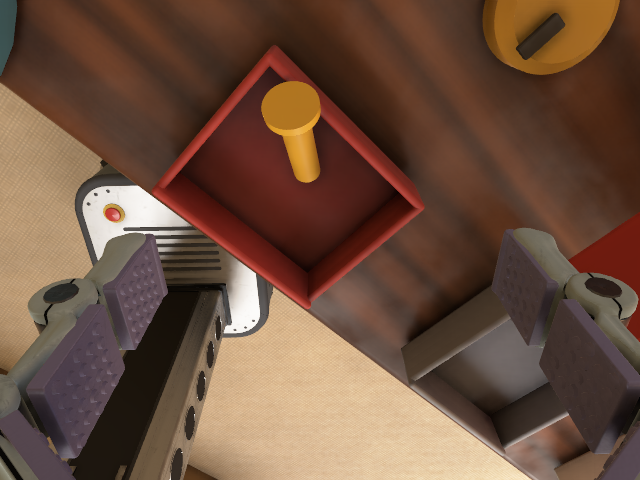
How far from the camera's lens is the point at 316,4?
235 mm

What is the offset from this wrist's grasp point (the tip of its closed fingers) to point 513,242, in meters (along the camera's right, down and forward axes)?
(0.053, -0.006, -0.012)

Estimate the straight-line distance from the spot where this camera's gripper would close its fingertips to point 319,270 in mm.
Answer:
158

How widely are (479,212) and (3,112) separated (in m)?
1.261

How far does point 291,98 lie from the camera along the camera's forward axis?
0.210 metres

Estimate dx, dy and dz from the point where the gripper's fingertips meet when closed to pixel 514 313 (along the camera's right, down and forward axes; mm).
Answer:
(54, 15, -12)

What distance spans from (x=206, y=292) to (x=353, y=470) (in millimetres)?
1249

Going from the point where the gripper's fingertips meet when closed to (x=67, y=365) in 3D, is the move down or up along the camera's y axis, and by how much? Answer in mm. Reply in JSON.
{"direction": "down", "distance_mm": 19}

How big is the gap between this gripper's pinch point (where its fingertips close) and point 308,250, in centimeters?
16.2

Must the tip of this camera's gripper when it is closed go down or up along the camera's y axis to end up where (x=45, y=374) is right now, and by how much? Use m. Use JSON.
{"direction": "down", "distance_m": 0.020}

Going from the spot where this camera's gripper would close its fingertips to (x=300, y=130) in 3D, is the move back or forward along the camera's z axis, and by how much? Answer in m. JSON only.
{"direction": "forward", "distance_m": 0.066}

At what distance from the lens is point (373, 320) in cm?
34.5

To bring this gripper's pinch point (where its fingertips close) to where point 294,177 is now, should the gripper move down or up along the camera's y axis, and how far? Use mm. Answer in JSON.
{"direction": "up", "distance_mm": 46}

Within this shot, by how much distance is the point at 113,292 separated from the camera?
0.111 meters

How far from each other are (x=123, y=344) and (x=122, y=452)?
70.3 centimetres

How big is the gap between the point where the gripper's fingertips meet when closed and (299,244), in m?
0.160

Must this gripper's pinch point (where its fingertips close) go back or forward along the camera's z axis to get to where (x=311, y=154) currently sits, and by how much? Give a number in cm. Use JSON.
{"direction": "forward", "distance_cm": 9.9}

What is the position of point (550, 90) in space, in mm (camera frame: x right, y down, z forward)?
(135, -88, 257)

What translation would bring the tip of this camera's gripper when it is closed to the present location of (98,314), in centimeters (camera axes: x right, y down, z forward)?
(-5.4, 1.1, -3.7)

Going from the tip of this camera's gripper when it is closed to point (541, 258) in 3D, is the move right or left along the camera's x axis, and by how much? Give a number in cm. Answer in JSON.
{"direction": "right", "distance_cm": 5.6}
